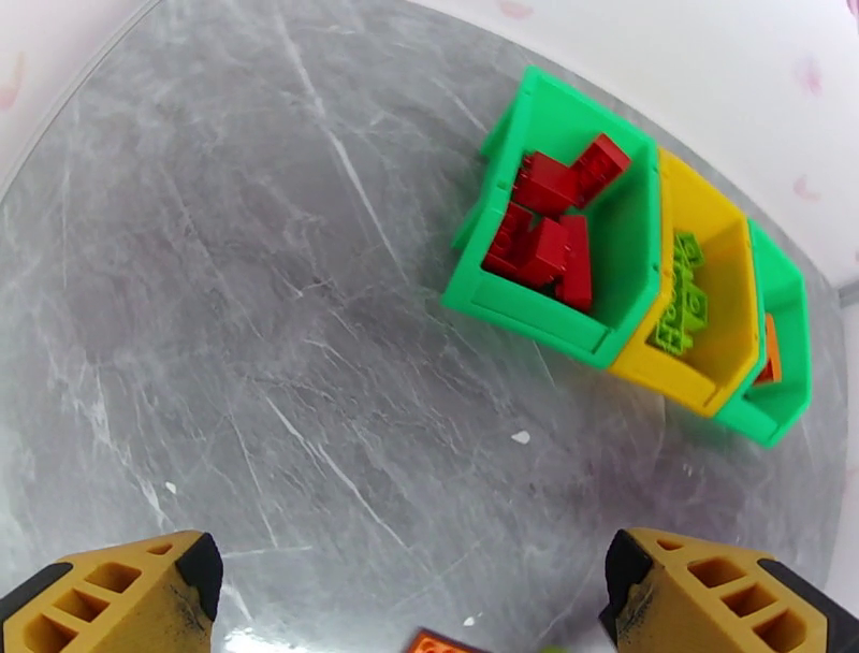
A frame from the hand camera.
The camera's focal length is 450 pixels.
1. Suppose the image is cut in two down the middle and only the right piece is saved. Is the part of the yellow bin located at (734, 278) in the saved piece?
yes
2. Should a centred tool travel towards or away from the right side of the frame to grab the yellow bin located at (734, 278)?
towards
